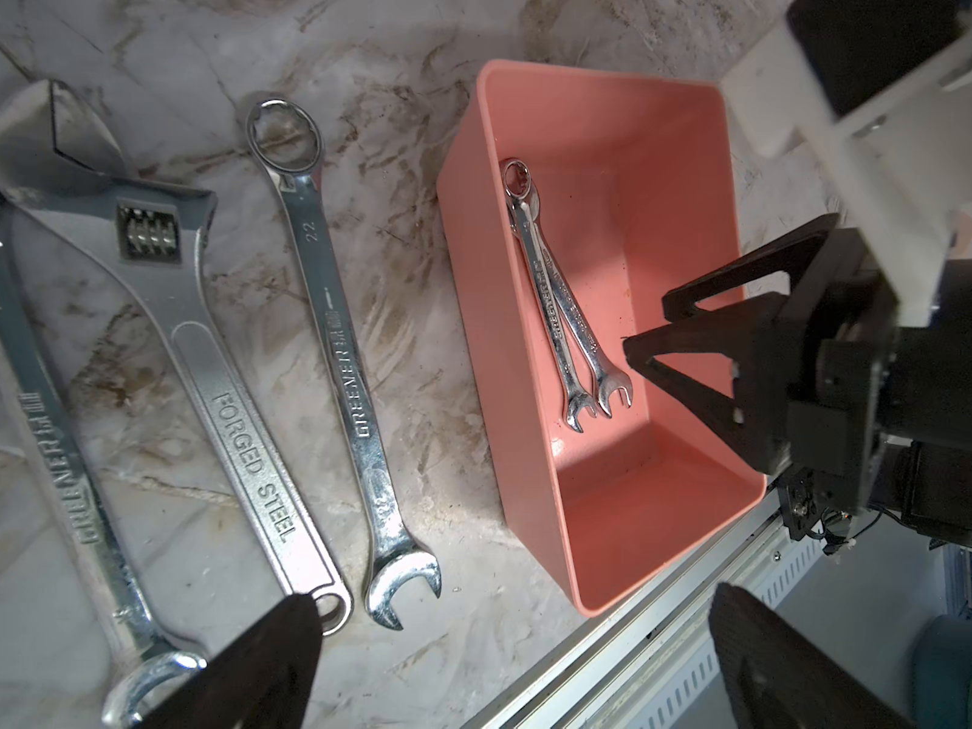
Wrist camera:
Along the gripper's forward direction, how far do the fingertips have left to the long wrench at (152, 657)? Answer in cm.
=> 4.6 centimetres.
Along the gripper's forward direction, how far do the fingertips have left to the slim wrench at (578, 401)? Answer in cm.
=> 17.9 centimetres.
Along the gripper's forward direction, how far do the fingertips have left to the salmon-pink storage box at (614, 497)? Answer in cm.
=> 15.9 centimetres.
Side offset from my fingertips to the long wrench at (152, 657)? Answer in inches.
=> 6.3 inches to the left.
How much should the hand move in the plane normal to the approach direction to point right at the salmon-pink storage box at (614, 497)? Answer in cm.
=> 6.9 centimetres to the right, 11.3 centimetres down.
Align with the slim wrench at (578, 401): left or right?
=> Right.
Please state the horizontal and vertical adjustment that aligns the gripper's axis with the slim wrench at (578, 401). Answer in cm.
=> 4.2 centimetres to the right, 5.1 centimetres down.
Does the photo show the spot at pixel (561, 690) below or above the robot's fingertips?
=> Below.
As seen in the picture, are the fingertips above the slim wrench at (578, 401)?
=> No.
